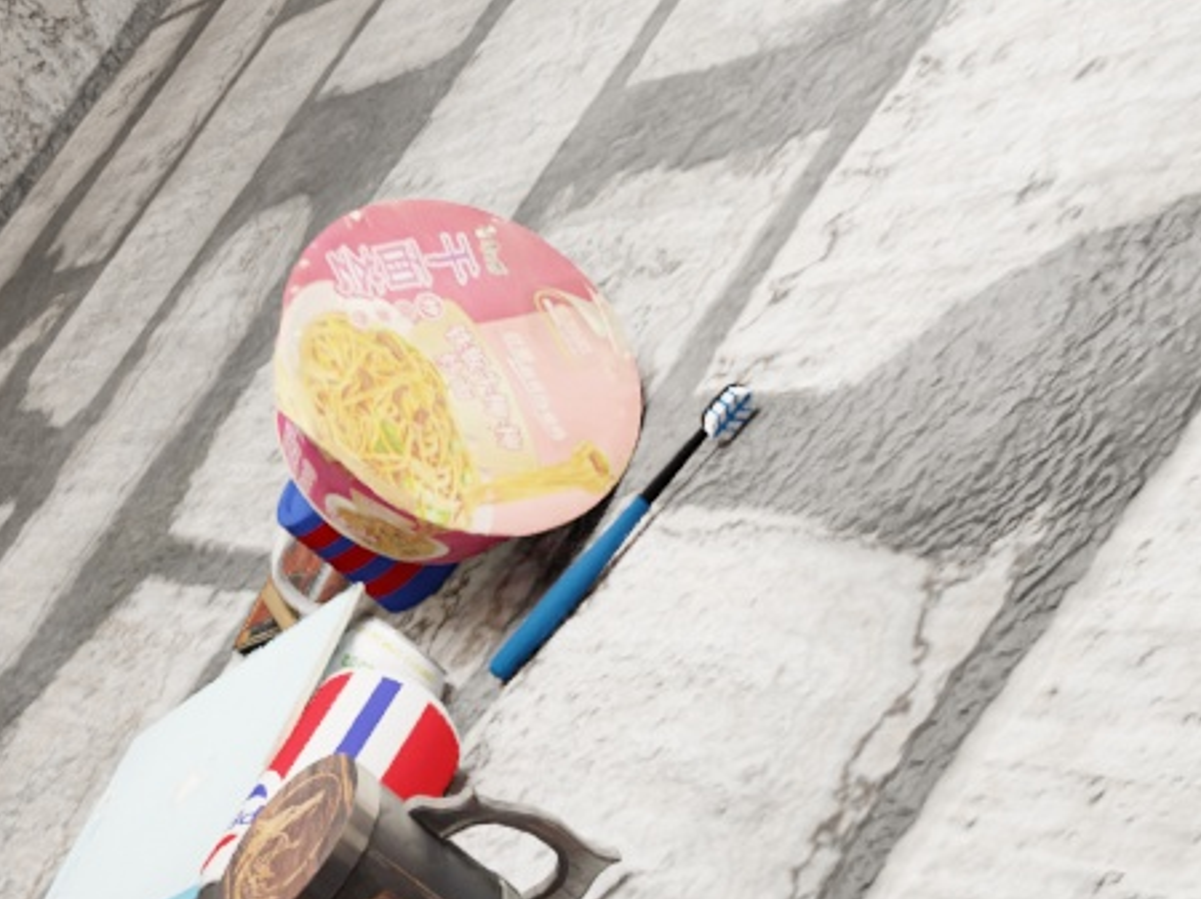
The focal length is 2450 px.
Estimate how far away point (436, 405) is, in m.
1.115
